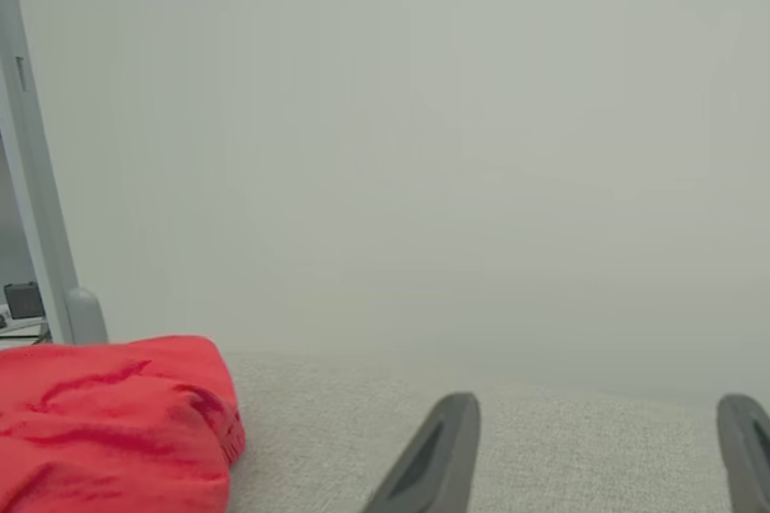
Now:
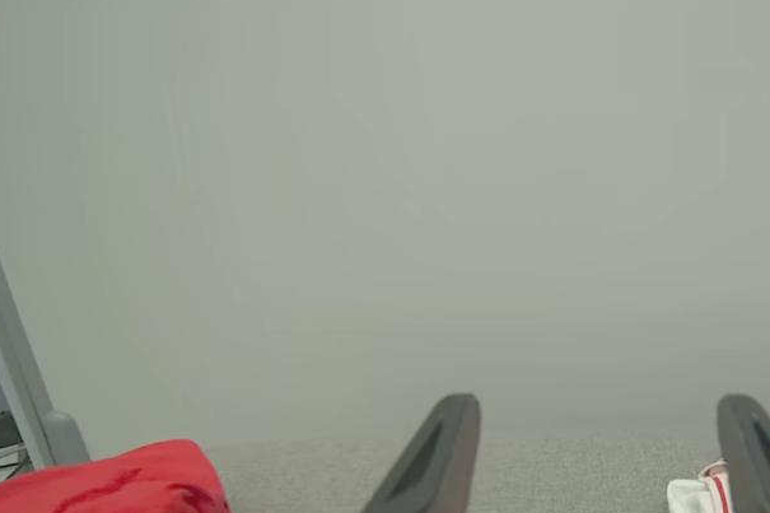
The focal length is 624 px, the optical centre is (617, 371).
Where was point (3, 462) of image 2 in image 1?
[24, 333]
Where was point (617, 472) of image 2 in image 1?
[664, 452]
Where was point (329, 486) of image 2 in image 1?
[350, 414]
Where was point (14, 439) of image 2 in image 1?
[38, 311]
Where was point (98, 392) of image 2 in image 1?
[126, 277]
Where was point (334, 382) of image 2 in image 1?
[366, 305]
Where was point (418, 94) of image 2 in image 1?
[502, 10]
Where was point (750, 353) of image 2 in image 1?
out of view
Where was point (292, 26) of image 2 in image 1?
out of view
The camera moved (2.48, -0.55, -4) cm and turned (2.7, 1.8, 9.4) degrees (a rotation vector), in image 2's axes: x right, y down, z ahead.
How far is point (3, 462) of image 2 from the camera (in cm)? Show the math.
Same point in image 1: (24, 333)
Lens distortion: too large to triangulate
Depth by eye ≈ 106.0 cm
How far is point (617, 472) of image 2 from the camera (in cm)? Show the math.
Same point in image 1: (664, 452)
Lens distortion: small
Without the rotation = (664, 452) rotated by (-2.7, -1.8, -9.4) degrees = (660, 475)
Shift in x = 660 - 617 = 43 px
Pixels from centre = 660 - 617 = 43 px
Depth = (focal length × move right - pixels from centre × move ahead) / shift = (624 × 2.48 - 43 × (-4)) / 43 = (1547.52 - (-172)) / 43 = 1719.52 / 43 = 40.0 cm
